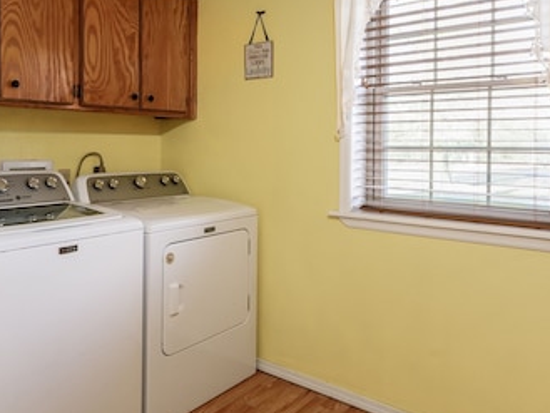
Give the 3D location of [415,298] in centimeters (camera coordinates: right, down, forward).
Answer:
(61, 39, 214)

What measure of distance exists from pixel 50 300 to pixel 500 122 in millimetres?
1821

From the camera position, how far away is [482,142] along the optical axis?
1.93 metres

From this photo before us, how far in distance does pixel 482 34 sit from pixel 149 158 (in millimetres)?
2021

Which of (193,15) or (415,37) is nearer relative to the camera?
(415,37)

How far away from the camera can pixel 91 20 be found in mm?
2170

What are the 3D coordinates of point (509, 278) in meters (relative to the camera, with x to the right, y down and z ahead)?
(0.90, 0.27, 1.91)

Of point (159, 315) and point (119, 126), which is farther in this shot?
point (119, 126)

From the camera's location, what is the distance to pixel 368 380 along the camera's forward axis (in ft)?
7.62

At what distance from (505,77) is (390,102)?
49 cm

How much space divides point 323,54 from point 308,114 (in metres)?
0.30

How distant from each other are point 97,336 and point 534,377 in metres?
1.66

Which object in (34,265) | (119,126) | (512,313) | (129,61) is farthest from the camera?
(119,126)

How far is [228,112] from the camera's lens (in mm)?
2649

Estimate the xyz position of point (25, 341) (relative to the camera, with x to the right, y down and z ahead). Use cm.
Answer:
(-85, 45, 164)

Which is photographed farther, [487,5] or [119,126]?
[119,126]

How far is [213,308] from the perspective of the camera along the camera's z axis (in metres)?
2.31

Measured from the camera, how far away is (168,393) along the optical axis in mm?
2157

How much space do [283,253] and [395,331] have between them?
0.66 metres

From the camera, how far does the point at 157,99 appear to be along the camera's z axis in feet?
8.40

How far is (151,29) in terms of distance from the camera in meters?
2.46

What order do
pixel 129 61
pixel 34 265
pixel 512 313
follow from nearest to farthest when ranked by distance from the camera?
pixel 34 265 → pixel 512 313 → pixel 129 61

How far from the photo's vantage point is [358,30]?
208 centimetres
